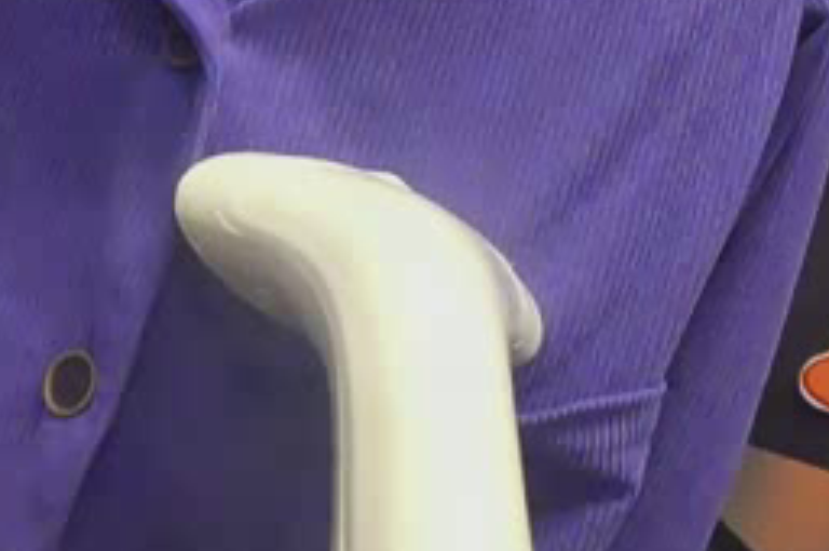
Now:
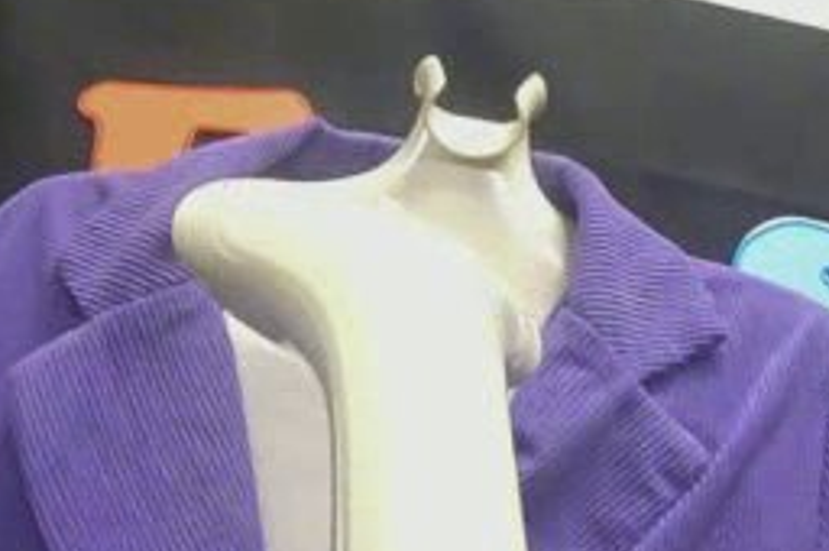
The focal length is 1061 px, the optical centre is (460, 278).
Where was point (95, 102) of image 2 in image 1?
out of view
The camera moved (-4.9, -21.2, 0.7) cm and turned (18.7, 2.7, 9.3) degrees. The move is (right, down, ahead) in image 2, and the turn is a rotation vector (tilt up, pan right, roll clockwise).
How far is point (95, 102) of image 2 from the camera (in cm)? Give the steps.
Match in image 1: out of view, so can't triangulate
Estimated depth ≈ 121.8 cm
